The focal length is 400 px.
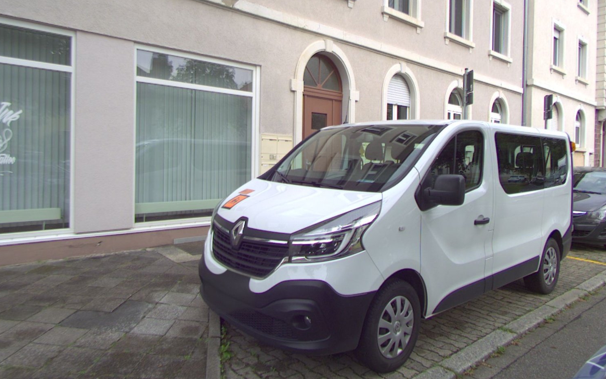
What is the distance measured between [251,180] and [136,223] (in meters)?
2.77

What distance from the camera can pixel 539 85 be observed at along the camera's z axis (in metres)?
15.1

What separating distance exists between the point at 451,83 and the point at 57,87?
9.90 m

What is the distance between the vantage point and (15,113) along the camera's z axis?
4.72m

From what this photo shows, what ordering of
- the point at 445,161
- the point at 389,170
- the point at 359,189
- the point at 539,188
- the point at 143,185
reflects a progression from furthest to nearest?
1. the point at 143,185
2. the point at 539,188
3. the point at 445,161
4. the point at 389,170
5. the point at 359,189

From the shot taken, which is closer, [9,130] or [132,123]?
[9,130]

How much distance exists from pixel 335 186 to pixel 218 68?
183 inches

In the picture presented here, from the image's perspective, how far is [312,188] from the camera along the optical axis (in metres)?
3.24

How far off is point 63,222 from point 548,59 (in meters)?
16.9

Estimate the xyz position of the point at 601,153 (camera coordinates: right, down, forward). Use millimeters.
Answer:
(14368, -1730, 20478)

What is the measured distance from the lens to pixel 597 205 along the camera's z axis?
7.64 meters

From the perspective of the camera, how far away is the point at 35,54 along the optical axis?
507cm

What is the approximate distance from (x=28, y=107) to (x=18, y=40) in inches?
33.5

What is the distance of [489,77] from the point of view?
12.9 meters

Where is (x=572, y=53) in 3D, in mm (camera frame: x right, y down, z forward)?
(11108, -5431, 17206)

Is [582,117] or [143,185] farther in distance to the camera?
[582,117]

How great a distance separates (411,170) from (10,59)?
16.1 ft

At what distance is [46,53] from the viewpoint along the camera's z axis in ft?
16.7

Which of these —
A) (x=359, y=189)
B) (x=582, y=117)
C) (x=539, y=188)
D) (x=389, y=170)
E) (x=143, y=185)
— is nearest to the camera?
(x=359, y=189)

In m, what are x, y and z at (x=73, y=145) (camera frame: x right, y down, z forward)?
(-3.07, -0.57, 5.18)

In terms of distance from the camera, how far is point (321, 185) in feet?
10.8

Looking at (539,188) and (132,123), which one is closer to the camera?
(539,188)

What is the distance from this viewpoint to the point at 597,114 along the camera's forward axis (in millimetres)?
20008
